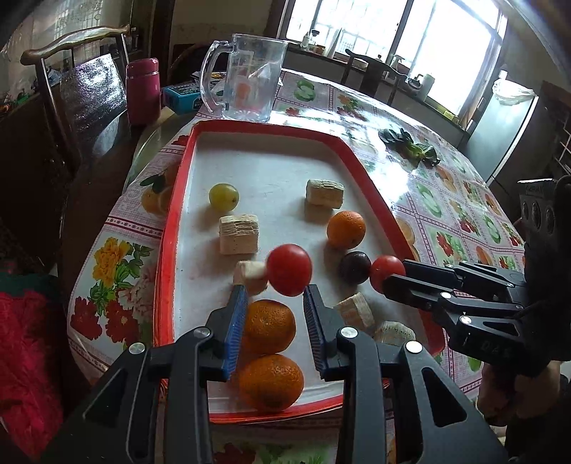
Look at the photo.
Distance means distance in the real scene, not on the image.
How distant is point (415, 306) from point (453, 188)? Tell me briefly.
Straight-line distance, point (453, 188) to point (415, 306): 0.461 metres.
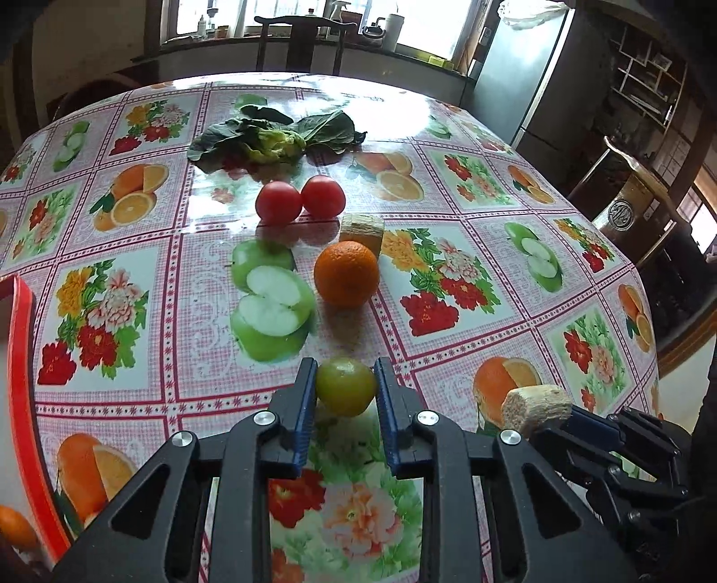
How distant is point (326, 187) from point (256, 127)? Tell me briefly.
Straight-line distance, point (256, 127) to point (326, 187): 0.111 metres.
